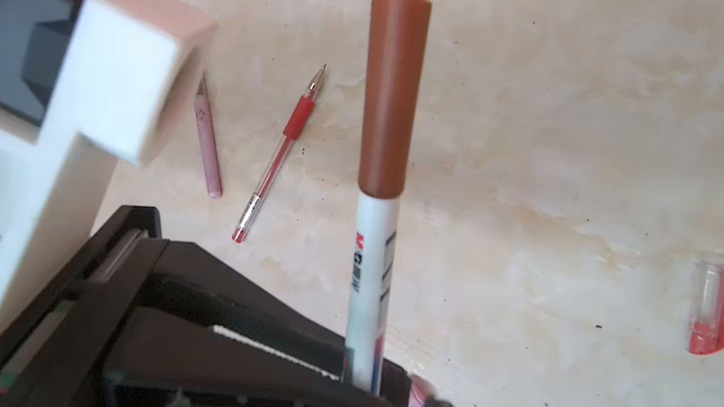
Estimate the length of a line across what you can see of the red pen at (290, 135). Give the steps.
Actual span ≈ 13.9 cm
Edge pixels: (235, 242), (326, 66)
Span in pixels = √((326 - 235)² + (242 - 66)²) = 198 px
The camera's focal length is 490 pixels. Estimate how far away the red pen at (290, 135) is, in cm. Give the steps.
Depth = focal length · actual span / span in pixels = 490 · 13.9 / 198 = 34.4 cm
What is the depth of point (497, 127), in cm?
27.3
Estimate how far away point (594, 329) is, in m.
0.232
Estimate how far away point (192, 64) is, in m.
0.112
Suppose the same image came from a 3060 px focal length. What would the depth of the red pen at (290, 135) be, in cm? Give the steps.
Depth = focal length · actual span / span in pixels = 3060 · 13.9 / 198 = 214.8 cm
